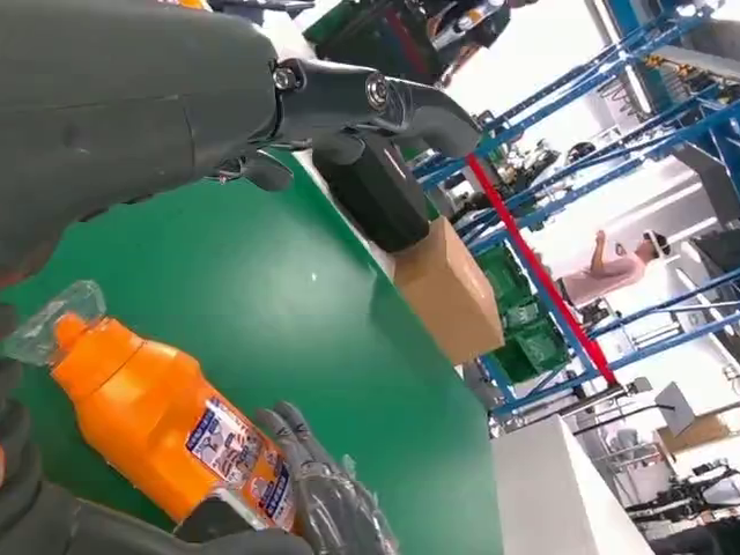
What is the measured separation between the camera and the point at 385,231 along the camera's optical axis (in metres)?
0.93

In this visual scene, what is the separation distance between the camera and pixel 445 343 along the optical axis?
37.76 inches

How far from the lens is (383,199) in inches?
35.31

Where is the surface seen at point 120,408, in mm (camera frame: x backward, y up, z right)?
(-288, -77, -147)

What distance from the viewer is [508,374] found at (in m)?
2.94

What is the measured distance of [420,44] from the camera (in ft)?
6.64

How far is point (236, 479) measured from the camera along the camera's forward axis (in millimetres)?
320

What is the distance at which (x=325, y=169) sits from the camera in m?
0.89

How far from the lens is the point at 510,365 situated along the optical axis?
2939 mm

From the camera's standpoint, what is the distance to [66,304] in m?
0.30
